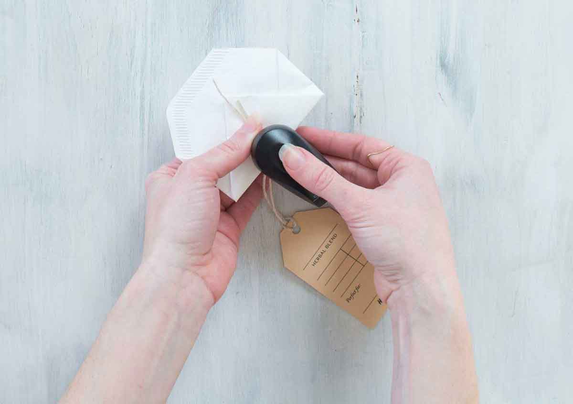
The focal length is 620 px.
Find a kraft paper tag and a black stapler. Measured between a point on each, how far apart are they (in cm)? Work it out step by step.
Kraft paper tag: pixel (332, 263), depth ≈ 41.8 cm
Black stapler: pixel (274, 163), depth ≈ 36.9 cm
Difference across the image ≈ 7.4 cm
Depth difference = 41.8 - 36.9 = 4.9 cm
Total distance = sqrt(difference across the image^2 + depth difference^2) = sqrt(7.4^2 + 4.9^2) = 8.9 cm
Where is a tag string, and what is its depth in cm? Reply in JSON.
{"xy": [264, 178], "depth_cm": 40.7}
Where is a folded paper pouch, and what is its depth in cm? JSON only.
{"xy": [246, 88], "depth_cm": 38.1}
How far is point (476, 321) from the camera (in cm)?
43.4
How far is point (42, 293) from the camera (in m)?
0.423
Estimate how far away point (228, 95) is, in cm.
37.9
